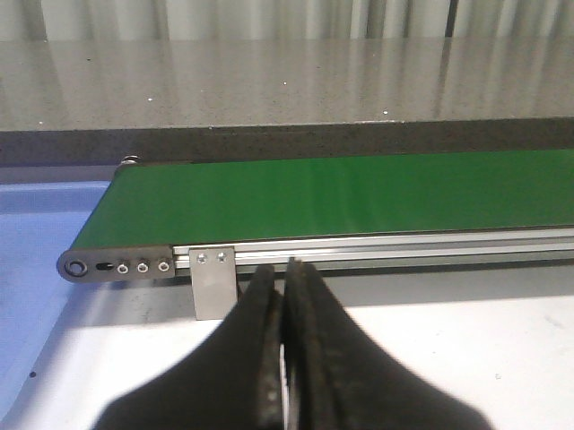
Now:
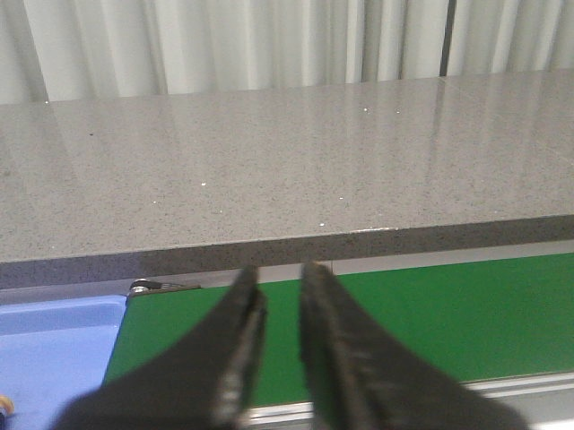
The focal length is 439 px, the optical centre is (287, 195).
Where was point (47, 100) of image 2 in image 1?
[46, 40]
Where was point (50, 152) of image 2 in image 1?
[45, 69]
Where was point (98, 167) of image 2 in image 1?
[93, 78]
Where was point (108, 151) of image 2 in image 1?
[104, 70]
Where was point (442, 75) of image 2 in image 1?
[448, 36]
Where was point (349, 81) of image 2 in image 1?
[353, 37]
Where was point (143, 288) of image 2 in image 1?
[134, 162]
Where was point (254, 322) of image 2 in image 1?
on the gripper
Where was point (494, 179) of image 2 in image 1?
[503, 94]
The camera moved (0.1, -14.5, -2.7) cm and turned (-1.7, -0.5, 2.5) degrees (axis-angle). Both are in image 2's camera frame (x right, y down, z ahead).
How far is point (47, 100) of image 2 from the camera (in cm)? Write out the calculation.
In image 1: (46, 40)
Lens distortion: small
Without the rotation = (46, 40) rotated by (1.7, 0.5, -2.5) degrees = (42, 37)
Disparity in y = 37 - 100 = -63 px
Pixels from centre = 37 - 195 = -158 px
Depth = (focal length * move down - pixels from centre * move ahead) / disparity = (439 * (-14.5) - (-158) * (-2.7)) / (-63) = (-6365.5 - 426.6) / (-63) = -6792.1 / (-63) = 107.8 cm
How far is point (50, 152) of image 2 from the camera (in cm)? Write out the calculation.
In image 1: (45, 69)
Lens distortion: small
Without the rotation = (45, 69) rotated by (1.7, 0.5, -2.5) degrees = (42, 66)
Disparity in y = 66 - 152 = -86 px
Pixels from centre = 66 - 195 = -129 px
Depth = (focal length * move down - pixels from centre * move ahead) / disparity = (439 * (-14.5) - (-129) * (-2.7)) / (-86) = (-6365.5 - 348.3) / (-86) = -6713.8 / (-86) = 78.1 cm
